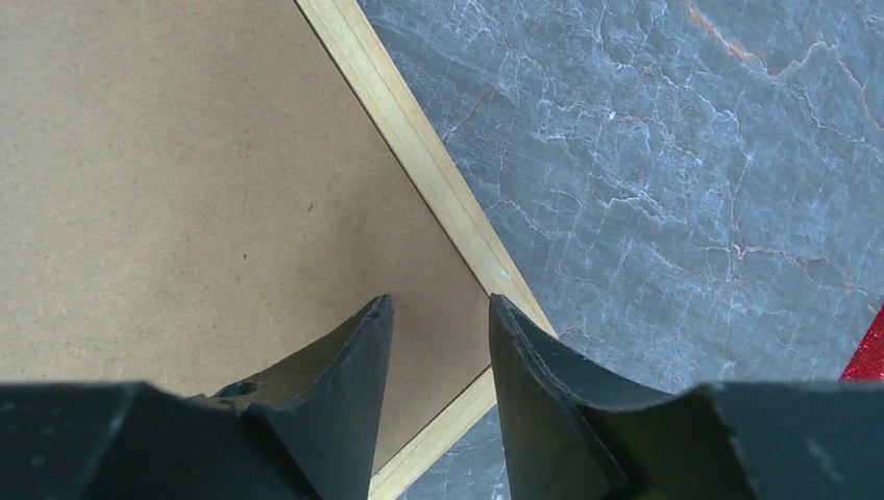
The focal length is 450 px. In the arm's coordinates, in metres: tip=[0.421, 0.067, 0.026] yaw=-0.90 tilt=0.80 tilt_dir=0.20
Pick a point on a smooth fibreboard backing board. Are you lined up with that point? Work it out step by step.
Smooth fibreboard backing board: pixel (216, 214)
Where the gripper would land if lowered vertically: (423, 294)
Error right in the image: about -0.063 m
Error up in the image: about 0.032 m
Image right, in the arm's axes = (cos(yaw), sin(yaw)) = (cos(-0.90), sin(-0.90)) = (0.622, -0.783)
Image up, in the arm's axes = (-sin(yaw), cos(yaw)) = (0.783, 0.622)
Move = error right * image right + error up * image up = -0.063 * (0.622, -0.783) + 0.032 * (0.783, 0.622) = (-0.014, 0.069) m
New position = tip + move = (0.421, 0.067) + (-0.014, 0.069) = (0.407, 0.136) m
Length of the move = sqrt((-0.014)^2 + 0.069^2) = 0.070 m
Lined up (within 0.02 m)? 0.070 >= 0.02, so no
